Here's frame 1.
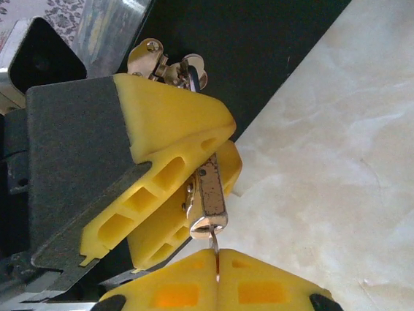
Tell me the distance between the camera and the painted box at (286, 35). 138 millimetres
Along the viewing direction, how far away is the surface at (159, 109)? 88 millimetres
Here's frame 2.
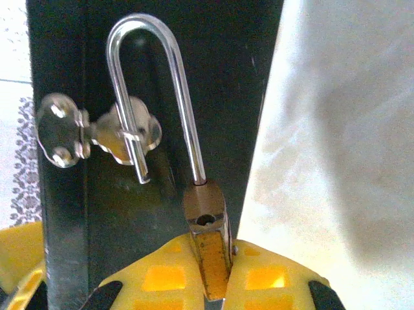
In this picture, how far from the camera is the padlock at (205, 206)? 82 millimetres
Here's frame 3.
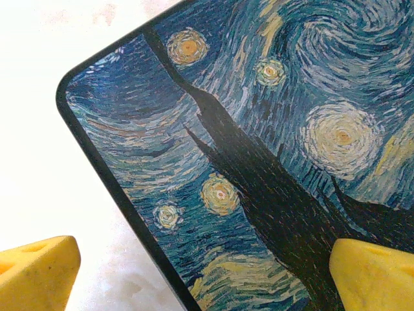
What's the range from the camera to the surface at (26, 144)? 189 millimetres
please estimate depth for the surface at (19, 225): 179 millimetres
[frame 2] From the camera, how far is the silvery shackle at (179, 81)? 86 millimetres
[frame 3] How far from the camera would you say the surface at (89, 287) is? 172 millimetres
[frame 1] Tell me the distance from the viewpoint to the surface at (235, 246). 170 millimetres
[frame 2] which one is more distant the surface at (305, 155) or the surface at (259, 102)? the surface at (259, 102)
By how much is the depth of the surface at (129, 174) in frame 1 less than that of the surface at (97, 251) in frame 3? 99 millimetres
